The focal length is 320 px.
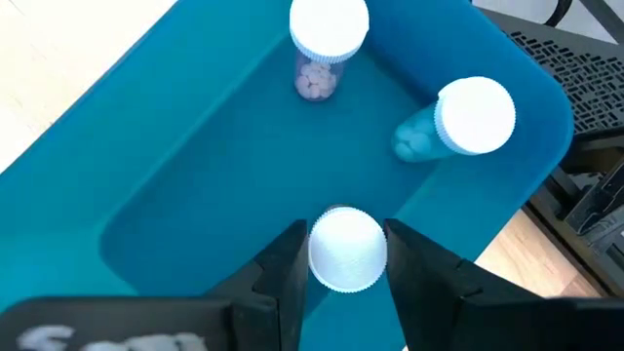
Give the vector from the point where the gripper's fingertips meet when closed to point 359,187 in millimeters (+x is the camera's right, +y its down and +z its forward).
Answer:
(13, -13, 56)

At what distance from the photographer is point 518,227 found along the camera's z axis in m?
0.171

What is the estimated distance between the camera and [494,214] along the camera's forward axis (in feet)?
0.353

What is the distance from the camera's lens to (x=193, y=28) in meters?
0.109

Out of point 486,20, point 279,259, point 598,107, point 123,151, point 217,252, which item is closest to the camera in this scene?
point 279,259

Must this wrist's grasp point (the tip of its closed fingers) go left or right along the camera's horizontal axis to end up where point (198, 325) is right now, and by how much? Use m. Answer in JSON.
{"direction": "left", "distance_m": 0.024}

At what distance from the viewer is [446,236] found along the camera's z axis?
0.122m

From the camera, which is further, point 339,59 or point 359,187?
point 359,187

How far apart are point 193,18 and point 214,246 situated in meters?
0.103

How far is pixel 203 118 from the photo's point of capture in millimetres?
159

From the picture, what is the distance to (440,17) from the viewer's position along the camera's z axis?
0.362ft

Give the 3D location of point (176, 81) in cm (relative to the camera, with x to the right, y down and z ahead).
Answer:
(-5.4, -3.8, 12.3)

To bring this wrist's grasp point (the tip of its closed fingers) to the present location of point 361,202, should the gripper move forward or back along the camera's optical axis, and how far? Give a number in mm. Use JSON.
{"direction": "forward", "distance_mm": 55}

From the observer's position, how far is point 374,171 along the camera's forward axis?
16.6 cm

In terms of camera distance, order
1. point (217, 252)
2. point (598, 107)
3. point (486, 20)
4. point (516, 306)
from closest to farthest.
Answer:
point (516, 306) < point (486, 20) < point (217, 252) < point (598, 107)

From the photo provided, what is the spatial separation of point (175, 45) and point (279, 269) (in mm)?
85

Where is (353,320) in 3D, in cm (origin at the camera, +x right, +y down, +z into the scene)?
(1.7, 6.2, 13.7)

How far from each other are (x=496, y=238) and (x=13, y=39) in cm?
26.9

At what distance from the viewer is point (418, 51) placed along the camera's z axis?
0.445 ft

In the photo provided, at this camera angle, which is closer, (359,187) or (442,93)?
(442,93)

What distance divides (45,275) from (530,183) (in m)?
0.185

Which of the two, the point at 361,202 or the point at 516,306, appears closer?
the point at 516,306

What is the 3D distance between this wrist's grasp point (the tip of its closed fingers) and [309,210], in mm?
55

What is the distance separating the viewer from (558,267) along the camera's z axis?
17.2cm

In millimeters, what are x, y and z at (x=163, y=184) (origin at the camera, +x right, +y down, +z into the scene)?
(-75, 4, 158)

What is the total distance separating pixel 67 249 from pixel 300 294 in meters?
0.120

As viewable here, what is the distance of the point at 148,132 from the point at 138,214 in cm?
4.7
